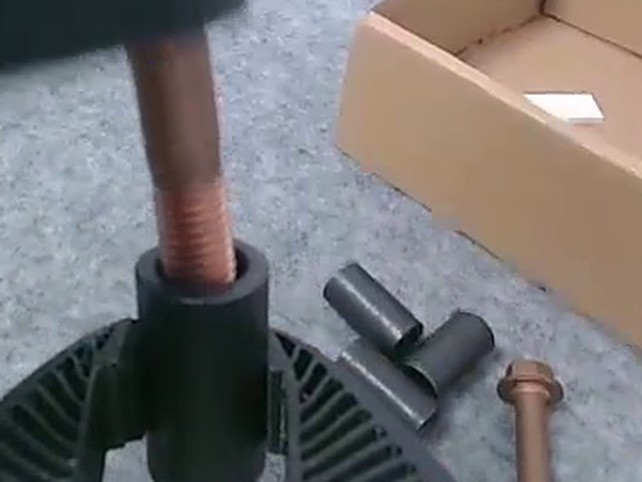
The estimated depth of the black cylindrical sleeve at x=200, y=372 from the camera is 11.8 cm.
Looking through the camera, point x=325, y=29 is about 42.6 cm away.
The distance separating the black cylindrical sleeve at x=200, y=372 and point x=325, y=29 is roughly 33.6 cm.
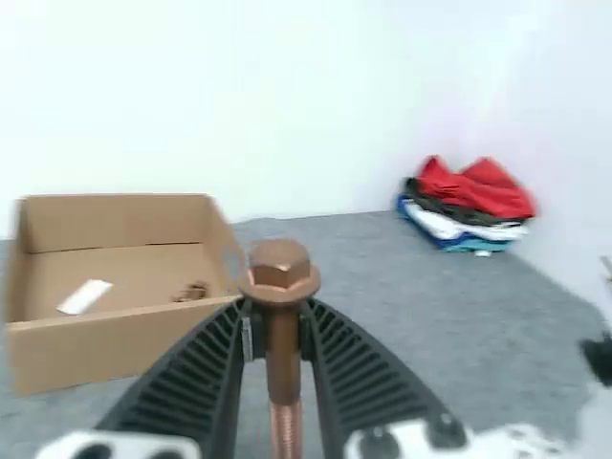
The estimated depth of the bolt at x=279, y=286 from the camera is 11.6 cm.
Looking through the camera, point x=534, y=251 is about 73.2 cm away.
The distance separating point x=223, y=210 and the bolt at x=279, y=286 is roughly 49.3 cm.
